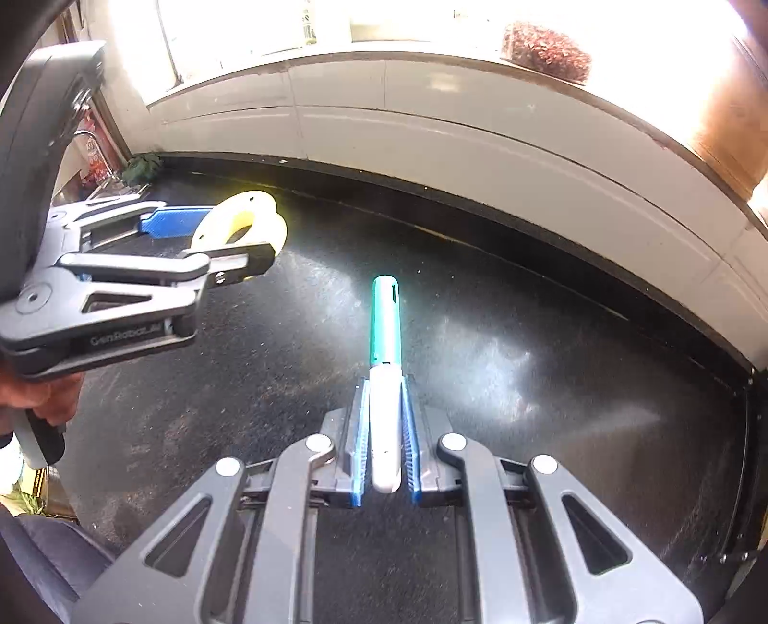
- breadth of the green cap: 1.4 cm.
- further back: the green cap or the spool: The spool.
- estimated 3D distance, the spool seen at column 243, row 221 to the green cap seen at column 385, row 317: 11.1 cm.
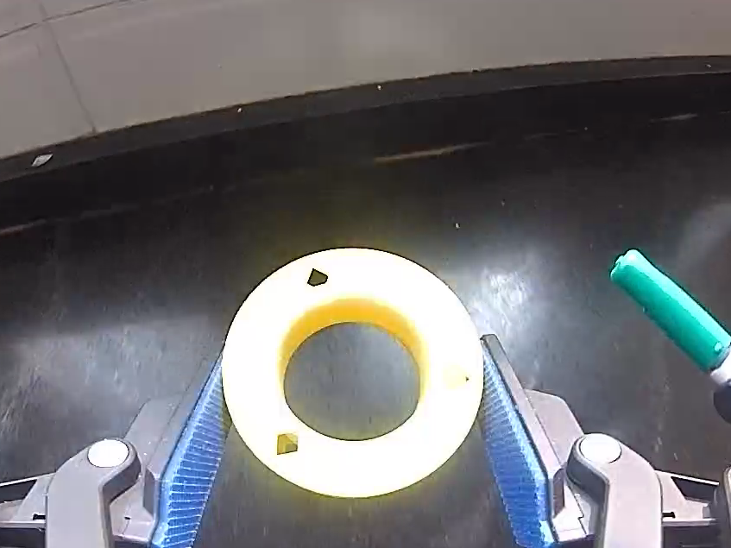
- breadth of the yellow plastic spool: 5.6 cm.
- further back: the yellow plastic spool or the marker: The marker.
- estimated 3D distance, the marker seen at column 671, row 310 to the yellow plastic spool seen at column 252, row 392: 12.2 cm.
